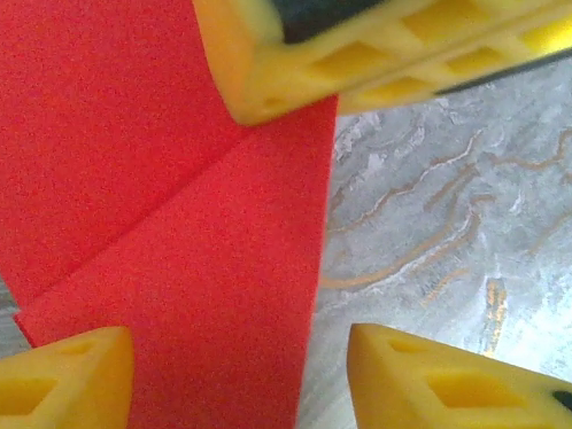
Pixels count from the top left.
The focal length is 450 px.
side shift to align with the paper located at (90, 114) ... left: 5 centimetres
